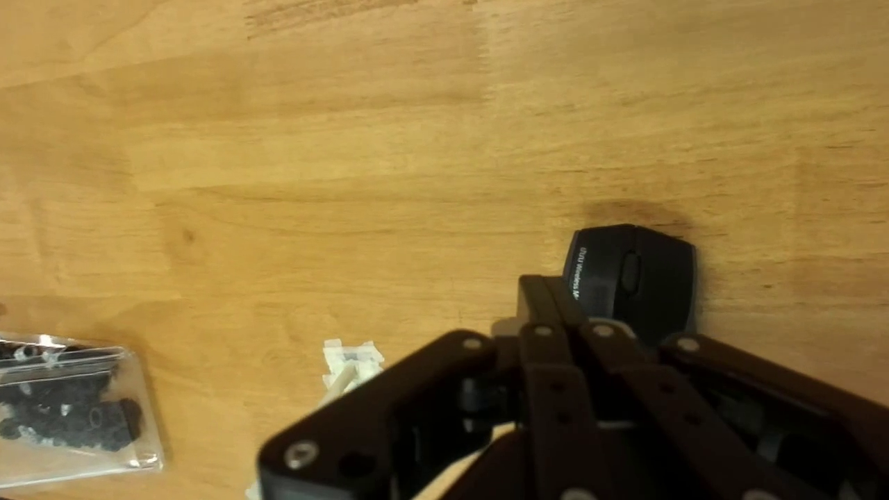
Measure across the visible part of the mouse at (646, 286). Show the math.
Actual span ≈ 6.1 cm
Edge pixels: (565, 262), (697, 301)
Span in the image = √((697 - 565)² + (301 - 262)²) = 138 px
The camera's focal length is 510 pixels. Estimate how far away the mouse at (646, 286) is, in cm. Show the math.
Depth = focal length × actual span / span in the image = 510 × 6.1 / 138 = 22.5 cm
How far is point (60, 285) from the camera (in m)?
0.400
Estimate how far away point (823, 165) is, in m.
0.216
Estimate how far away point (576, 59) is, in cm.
23.6
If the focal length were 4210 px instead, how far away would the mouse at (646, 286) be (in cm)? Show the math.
Depth = focal length × actual span / span in the image = 4210 × 6.1 / 138 = 186.1 cm
